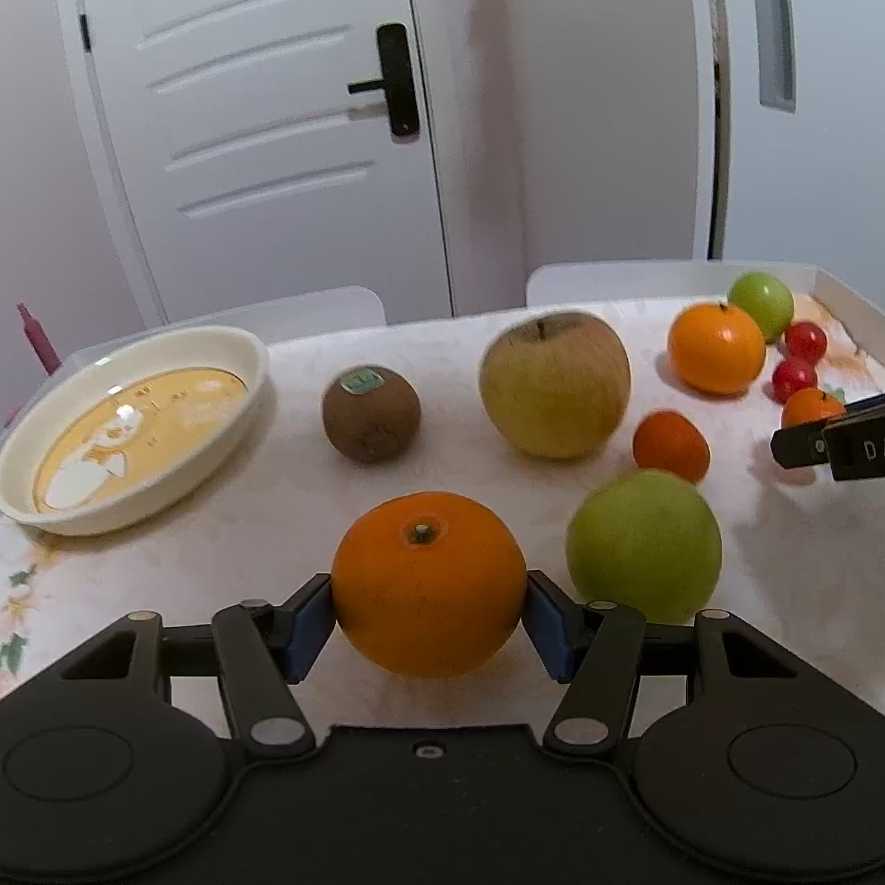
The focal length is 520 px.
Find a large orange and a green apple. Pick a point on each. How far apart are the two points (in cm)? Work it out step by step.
Large orange: at (427, 575), depth ≈ 12.4 cm
Green apple: at (645, 535), depth ≈ 14.9 cm
Offset across the image ≈ 6.7 cm
Depth offset = 14.9 - 12.4 = 2.5 cm
Total distance = sqrt(offset across the image^2 + depth offset^2) = sqrt(6.7^2 + 2.5^2) = 7.2 cm
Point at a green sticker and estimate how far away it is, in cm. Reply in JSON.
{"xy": [358, 382], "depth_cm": 25.0}
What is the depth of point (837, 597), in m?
0.160
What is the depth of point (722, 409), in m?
0.262
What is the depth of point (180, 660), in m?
0.091
